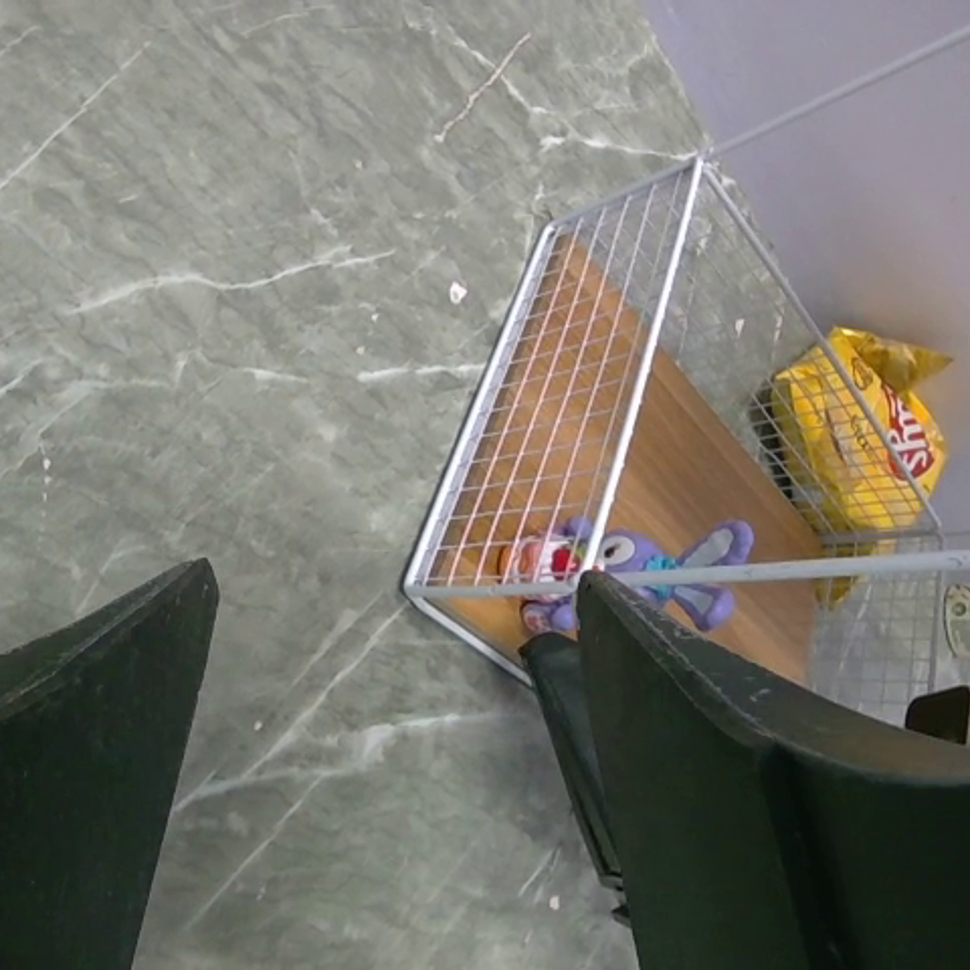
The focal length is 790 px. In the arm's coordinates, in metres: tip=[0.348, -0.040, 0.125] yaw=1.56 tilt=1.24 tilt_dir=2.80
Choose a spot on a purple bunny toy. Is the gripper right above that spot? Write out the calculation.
Purple bunny toy: pixel (625, 550)
Spot straight below the gripper: (140, 610)
Error right in the picture: about 0.157 m
Error up in the picture: about 0.030 m
Picture right, in the arm's axes = (cos(yaw), sin(yaw)) = (cos(1.56), sin(1.56)) = (0.011, 1.000)
Picture up, in the arm's axes = (-sin(yaw), cos(yaw)) = (-1.000, 0.011)
Move = error right * picture right + error up * picture up = 0.157 * (0.011, 1.000) + 0.030 * (-1.000, 0.011) = (-0.028, 0.157) m
Target = tip + move = (0.348, -0.040) + (-0.028, 0.157) = (0.320, 0.117) m
Length of the move = sqrt((-0.028)^2 + 0.157^2) = 0.159 m
Lined up (within 0.02 m)? 0.159 >= 0.02, so no
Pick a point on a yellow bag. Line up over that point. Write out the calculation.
Yellow bag: pixel (851, 486)
Spot straight below the gripper: (140, 610)
Error right in the picture: about 0.426 m
Error up in the picture: about 0.102 m
Picture right, in the arm's axes = (cos(yaw), sin(yaw)) = (cos(1.56), sin(1.56)) = (0.011, 1.000)
Picture up, in the arm's axes = (-sin(yaw), cos(yaw)) = (-1.000, 0.011)
Move = error right * picture right + error up * picture up = 0.426 * (0.011, 1.000) + 0.102 * (-1.000, 0.011) = (-0.097, 0.427) m
Target = tip + move = (0.348, -0.040) + (-0.097, 0.427) = (0.251, 0.387) m
Length of the move = sqrt((-0.097)^2 + 0.427^2) = 0.438 m
Already lined up (within 0.02 m)? 0.438 >= 0.02, so no
